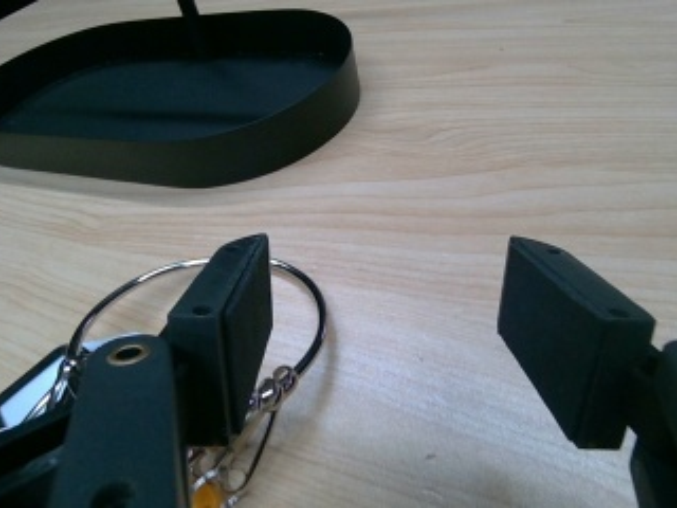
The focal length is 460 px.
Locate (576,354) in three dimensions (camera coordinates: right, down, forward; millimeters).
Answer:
(40, 17, 75)

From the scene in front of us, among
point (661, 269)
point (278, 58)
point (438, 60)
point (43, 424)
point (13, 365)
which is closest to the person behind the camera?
point (43, 424)

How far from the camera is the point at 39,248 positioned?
0.781 feet

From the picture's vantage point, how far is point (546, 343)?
0.084m

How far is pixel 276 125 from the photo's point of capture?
0.746ft

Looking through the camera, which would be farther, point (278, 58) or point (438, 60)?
point (278, 58)

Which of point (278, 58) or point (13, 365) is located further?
point (278, 58)

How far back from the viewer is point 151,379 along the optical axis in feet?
0.206

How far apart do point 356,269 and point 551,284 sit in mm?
108

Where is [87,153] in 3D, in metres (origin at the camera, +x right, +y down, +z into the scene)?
(-0.139, -0.056, 0.256)

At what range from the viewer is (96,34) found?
1.268ft

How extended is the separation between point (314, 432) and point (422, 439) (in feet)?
0.109

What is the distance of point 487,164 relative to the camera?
216 mm

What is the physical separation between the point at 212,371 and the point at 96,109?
344 mm

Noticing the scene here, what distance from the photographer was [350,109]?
0.263 m

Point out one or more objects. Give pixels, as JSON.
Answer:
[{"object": "key ring", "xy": [309, 291]}]

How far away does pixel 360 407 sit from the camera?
0.478 feet

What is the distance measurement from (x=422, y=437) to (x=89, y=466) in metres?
0.105
